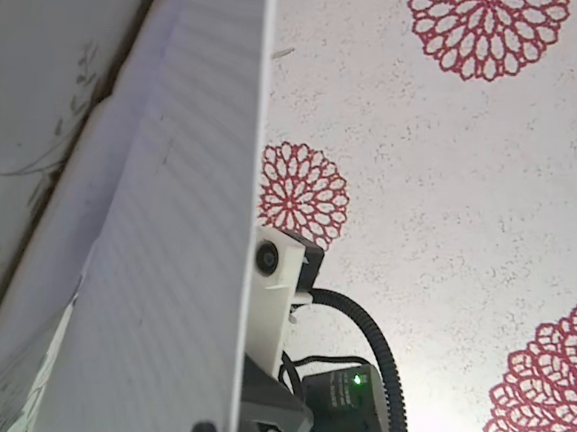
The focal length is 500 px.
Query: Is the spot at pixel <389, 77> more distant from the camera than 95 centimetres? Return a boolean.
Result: false
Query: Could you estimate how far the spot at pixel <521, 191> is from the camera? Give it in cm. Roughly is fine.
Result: From the viewpoint of this photo, the spot at pixel <521, 191> is 75 centimetres away.
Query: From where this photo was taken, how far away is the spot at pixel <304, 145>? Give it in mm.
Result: Seen from the camera, the spot at pixel <304, 145> lies at a depth of 719 millimetres.
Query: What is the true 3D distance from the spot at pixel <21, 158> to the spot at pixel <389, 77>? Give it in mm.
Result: From the spot at pixel <21, 158> to the spot at pixel <389, 77> it is 649 millimetres.
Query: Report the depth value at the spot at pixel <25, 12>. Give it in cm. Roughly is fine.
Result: The spot at pixel <25, 12> appears at a camera distance of 8 centimetres.
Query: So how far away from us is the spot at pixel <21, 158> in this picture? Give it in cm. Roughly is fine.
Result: The spot at pixel <21, 158> lies at roughly 11 centimetres from the camera.
